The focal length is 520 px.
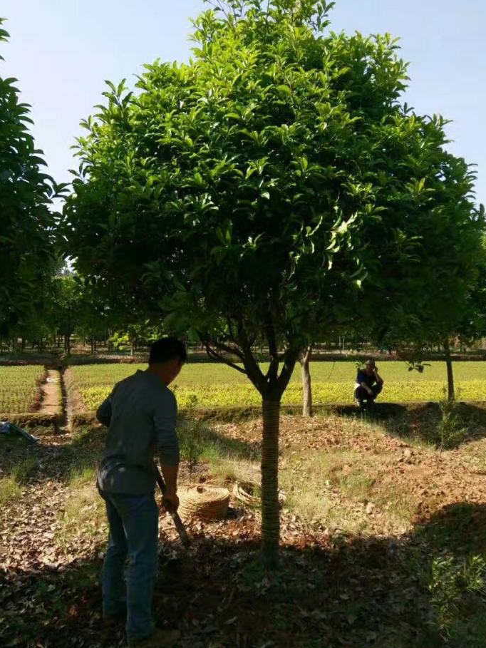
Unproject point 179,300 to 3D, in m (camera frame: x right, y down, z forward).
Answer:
(-0.44, -0.16, 3.68)

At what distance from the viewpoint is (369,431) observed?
1188 centimetres

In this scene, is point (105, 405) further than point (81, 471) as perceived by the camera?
No

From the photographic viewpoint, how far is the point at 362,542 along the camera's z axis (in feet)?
18.4

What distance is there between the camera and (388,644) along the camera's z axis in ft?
12.2

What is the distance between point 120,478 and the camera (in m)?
3.66

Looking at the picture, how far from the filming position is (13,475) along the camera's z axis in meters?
8.31

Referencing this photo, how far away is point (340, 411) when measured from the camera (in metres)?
14.8

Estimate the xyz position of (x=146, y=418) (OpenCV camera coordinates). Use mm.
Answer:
(-682, 667, 3696)

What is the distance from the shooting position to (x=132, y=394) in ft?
12.3

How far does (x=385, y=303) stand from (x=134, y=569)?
2.66m

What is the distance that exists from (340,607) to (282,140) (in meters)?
3.74

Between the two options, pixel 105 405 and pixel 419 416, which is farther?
pixel 419 416

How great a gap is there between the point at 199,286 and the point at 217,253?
276mm

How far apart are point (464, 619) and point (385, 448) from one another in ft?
19.8

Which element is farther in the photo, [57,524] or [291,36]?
[57,524]

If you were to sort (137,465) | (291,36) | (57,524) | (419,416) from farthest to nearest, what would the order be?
(419,416), (57,524), (291,36), (137,465)

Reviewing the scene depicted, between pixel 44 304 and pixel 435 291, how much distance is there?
307 centimetres

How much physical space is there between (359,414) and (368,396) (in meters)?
0.58

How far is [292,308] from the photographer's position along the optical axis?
11.9 feet

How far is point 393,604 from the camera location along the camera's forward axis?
4354mm

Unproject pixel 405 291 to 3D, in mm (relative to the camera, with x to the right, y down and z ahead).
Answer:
(1233, -241, 3955)

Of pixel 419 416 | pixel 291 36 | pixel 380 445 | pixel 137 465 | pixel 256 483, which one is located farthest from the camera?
pixel 419 416
